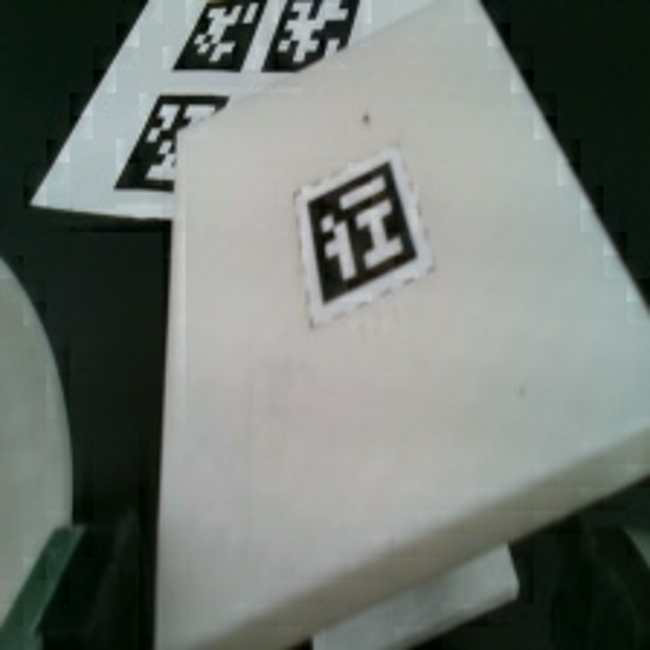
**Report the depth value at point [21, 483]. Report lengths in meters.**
0.160m

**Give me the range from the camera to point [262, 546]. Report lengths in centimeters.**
7.7cm

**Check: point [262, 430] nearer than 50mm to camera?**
Nope

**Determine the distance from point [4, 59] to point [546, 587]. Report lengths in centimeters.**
40.9cm

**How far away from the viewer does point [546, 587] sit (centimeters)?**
12.5cm

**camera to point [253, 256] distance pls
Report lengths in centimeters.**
10.5cm

